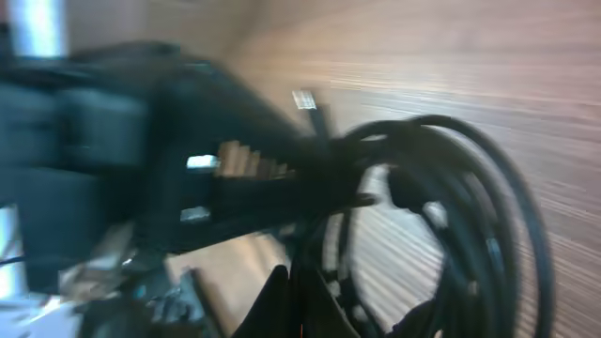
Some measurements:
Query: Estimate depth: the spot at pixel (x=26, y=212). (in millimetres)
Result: Roughly 68 millimetres from the viewpoint.
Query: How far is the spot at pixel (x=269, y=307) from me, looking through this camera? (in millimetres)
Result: Close to 65 millimetres.
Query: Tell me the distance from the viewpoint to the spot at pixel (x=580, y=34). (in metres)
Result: It's roughly 0.224 metres from the lens.
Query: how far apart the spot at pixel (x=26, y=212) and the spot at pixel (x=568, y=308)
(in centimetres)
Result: Just about 25.4 centimetres.
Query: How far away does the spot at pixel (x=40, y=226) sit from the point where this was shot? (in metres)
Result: I'd estimate 0.071 metres.
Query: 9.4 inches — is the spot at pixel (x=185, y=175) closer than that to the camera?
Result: Yes.
